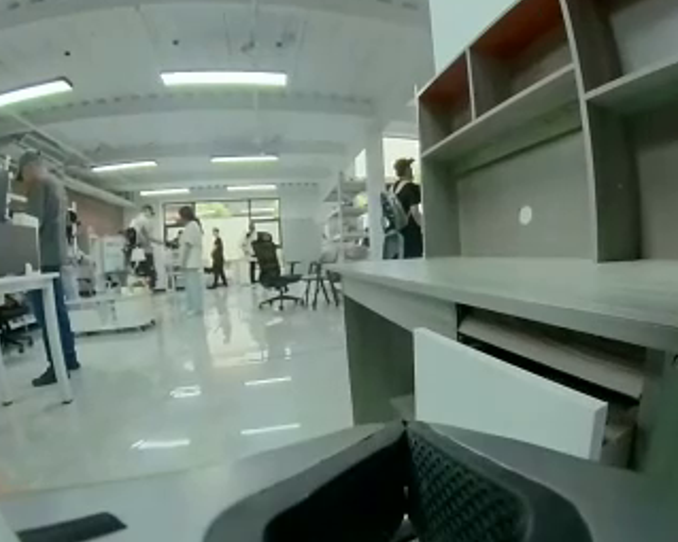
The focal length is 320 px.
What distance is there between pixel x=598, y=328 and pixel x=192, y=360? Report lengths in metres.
2.73 metres.
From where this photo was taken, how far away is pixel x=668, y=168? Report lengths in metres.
0.32 metres.
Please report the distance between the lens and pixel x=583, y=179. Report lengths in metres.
0.49 metres.
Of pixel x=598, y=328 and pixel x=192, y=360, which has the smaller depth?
Pixel x=598, y=328.
